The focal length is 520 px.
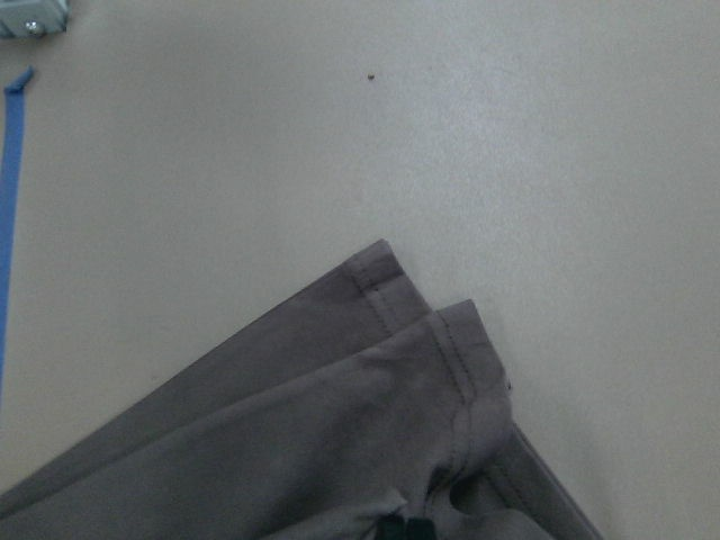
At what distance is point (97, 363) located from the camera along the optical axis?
0.23m

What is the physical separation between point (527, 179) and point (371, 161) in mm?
75

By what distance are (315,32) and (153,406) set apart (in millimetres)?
205

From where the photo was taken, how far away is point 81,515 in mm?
212

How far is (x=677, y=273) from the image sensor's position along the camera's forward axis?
0.23 meters

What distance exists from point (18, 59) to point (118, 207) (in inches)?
4.37

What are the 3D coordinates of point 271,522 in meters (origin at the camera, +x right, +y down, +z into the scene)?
(-0.035, 0.098, 0.201)

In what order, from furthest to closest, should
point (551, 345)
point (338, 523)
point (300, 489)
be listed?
point (551, 345), point (300, 489), point (338, 523)

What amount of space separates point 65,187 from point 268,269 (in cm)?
11.3

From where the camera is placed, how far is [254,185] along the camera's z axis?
255 mm

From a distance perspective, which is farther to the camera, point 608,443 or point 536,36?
point 536,36

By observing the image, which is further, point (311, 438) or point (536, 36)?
point (536, 36)

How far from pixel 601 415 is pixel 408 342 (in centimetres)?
8.6

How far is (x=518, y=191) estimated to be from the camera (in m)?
0.25

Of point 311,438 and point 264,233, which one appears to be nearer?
point 311,438

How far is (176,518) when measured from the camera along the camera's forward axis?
20.8 centimetres

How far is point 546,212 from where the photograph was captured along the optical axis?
0.802 ft

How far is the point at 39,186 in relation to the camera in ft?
0.85

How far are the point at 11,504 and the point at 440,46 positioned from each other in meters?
0.29

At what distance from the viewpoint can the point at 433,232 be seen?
0.24 m

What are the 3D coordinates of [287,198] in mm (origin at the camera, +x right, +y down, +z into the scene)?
(-36, -34, 252)

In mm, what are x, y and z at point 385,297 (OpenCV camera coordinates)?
(11, 13, 235)

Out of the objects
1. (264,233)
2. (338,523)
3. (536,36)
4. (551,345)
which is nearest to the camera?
(338,523)
